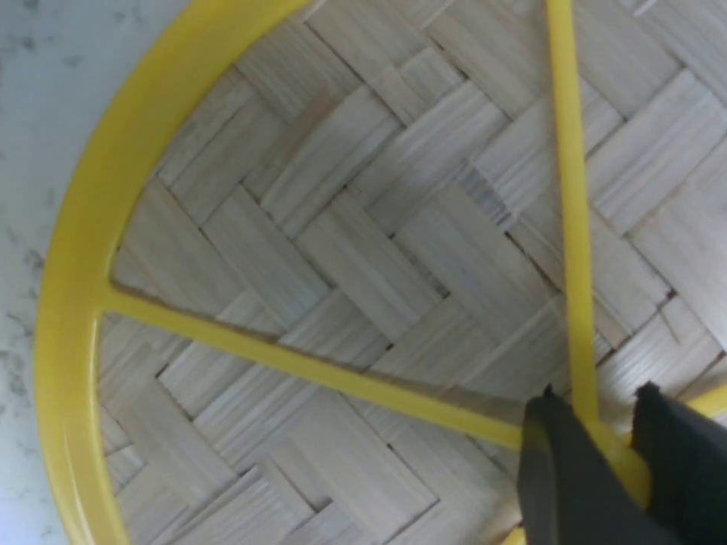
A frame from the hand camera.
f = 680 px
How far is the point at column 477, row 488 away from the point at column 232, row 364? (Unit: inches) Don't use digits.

two inches

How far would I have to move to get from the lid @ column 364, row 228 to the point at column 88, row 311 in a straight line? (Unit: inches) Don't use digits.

three inches

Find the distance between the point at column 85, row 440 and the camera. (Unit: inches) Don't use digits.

six inches

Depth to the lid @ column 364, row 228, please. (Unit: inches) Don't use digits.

six inches

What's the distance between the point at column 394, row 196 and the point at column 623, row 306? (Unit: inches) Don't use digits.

two inches

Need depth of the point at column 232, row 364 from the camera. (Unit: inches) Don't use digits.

six inches

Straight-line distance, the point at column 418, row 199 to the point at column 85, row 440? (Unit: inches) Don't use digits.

four inches

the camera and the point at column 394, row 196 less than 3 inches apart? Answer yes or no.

no

